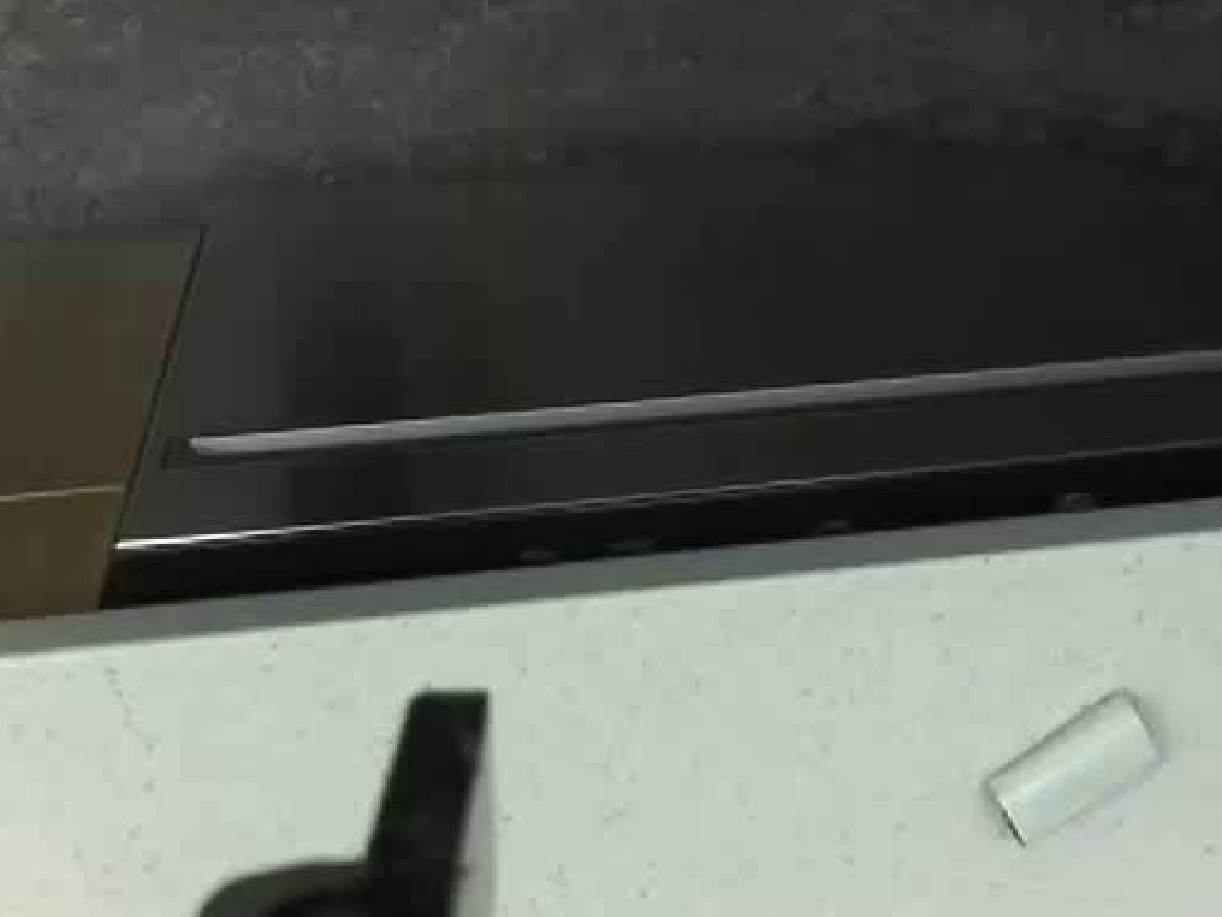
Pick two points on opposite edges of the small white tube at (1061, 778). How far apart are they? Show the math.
Real span ≈ 5.6 cm
Endpoints: (1002, 818), (1148, 720)
Span in pixels = √((1148 - 1002)² + (818 - 720)²) = 176 px
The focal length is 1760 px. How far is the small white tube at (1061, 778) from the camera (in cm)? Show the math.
Depth = focal length · real span / span in pixels = 1760 · 5.6 / 176 = 56.0 cm
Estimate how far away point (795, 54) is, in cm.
131.9
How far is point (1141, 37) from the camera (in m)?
1.361
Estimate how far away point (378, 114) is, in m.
1.284
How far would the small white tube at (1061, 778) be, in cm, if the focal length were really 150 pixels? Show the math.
Depth = focal length · real span / span in pixels = 150 · 5.6 / 176 = 4.8 cm
